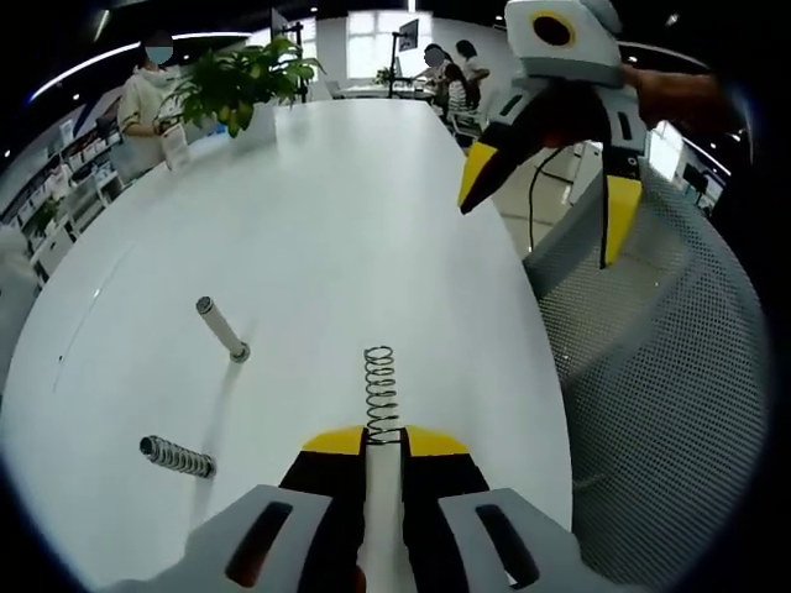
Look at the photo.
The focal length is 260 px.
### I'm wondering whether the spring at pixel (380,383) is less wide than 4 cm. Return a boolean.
true

